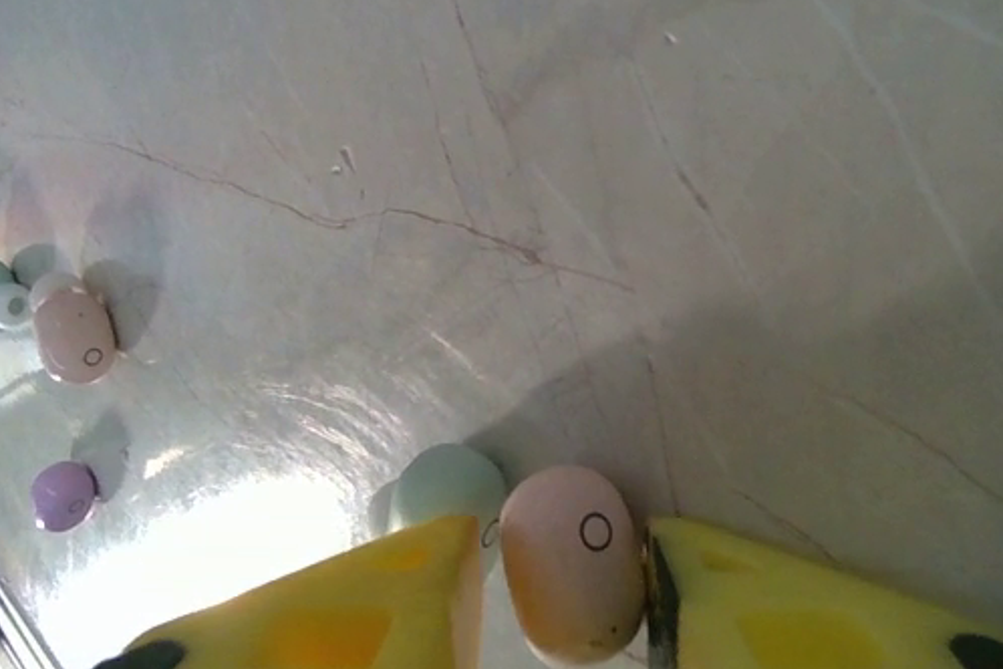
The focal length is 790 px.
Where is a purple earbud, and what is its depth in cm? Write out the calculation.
Position in the image: (65, 488)
Endpoints: (63, 462), (63, 530)
Apparent size = 530 − 462 = 68 px
Actual size ≈ 1.9 cm
Distance from the camera = focal length × actual size / apparent size = 790 × 1.9 / 68 = 22.1 cm
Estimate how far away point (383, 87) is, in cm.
10.3
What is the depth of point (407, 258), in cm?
10.9
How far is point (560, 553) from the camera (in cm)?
8.5
